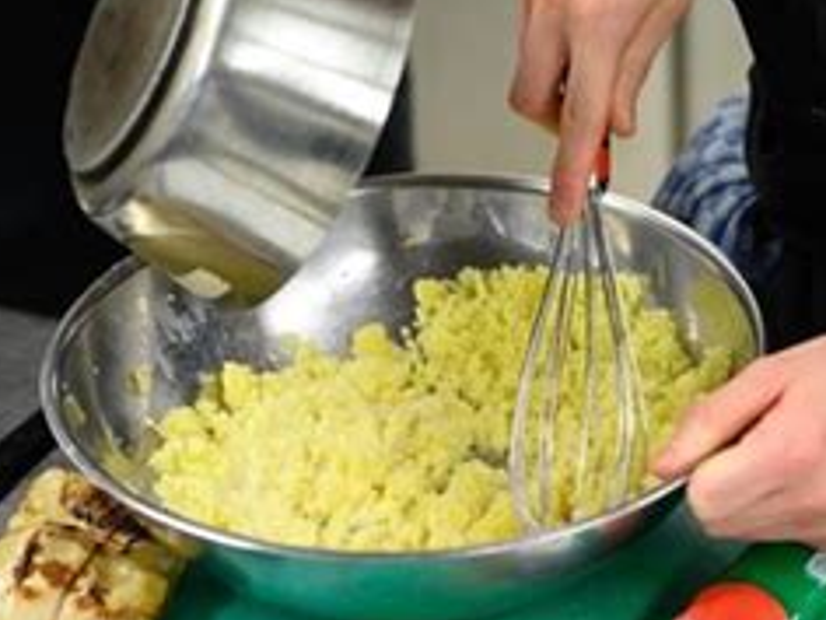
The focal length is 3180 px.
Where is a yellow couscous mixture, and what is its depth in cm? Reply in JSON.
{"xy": [404, 422], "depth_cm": 164.8}
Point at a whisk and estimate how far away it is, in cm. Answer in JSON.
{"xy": [582, 369], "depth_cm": 167.9}
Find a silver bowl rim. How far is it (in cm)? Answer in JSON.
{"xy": [376, 558], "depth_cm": 147.6}
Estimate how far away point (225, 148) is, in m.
1.407
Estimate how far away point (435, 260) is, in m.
1.771
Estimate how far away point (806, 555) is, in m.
1.549
